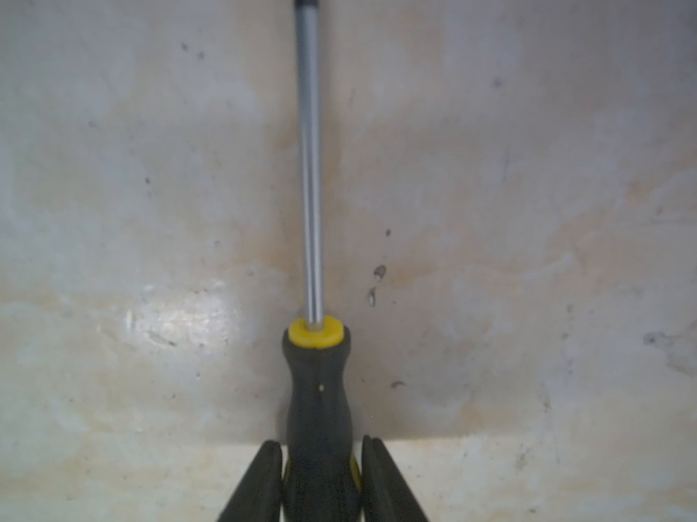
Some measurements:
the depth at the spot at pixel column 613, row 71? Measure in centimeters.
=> about 7.3 centimeters
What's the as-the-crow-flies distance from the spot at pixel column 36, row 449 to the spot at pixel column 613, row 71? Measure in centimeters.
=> about 19.0 centimeters
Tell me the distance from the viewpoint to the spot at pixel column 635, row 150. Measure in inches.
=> about 3.1 inches
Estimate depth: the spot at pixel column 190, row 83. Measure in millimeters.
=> about 63 millimeters
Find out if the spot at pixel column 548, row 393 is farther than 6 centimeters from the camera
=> yes
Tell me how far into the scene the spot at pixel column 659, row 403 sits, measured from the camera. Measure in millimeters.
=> about 106 millimeters
